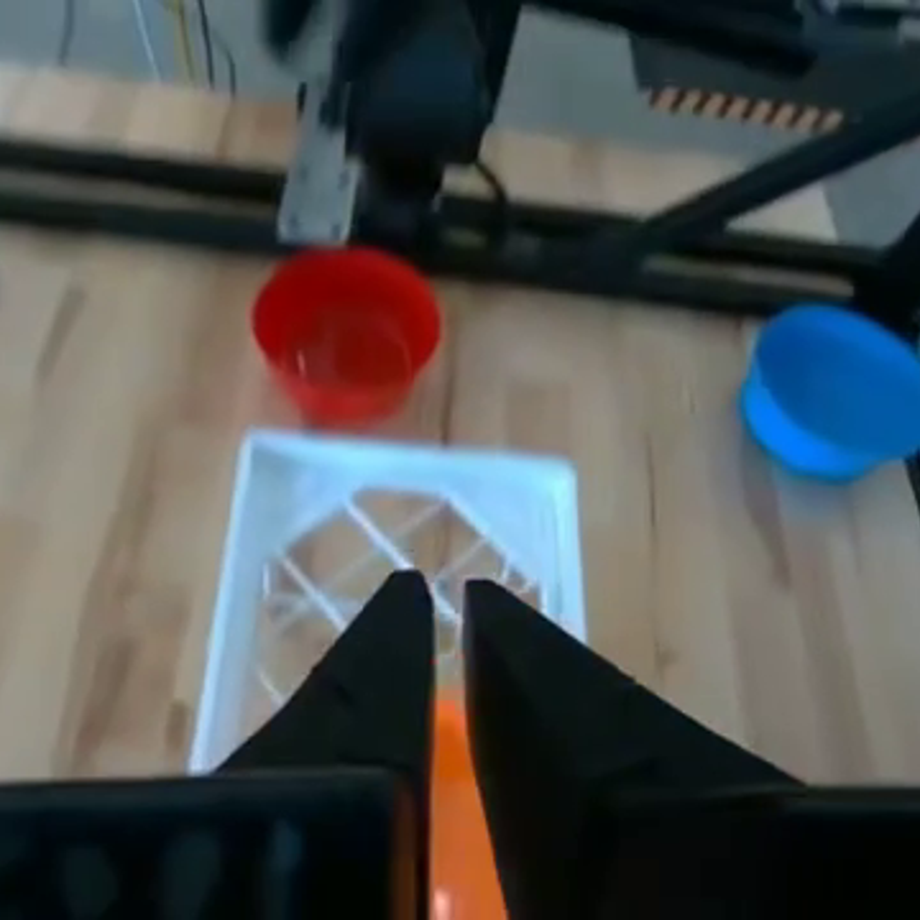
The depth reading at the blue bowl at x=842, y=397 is 554 millimeters.
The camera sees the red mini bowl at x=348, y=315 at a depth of 566 millimeters.
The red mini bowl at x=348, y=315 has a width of 115 millimeters.
